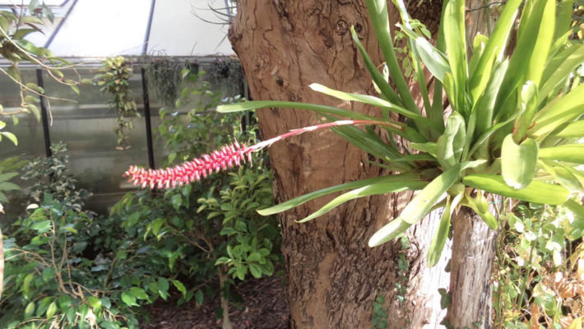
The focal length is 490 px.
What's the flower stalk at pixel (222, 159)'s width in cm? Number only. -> 4.1
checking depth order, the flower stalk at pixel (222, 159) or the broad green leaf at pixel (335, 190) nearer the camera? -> flower stalk
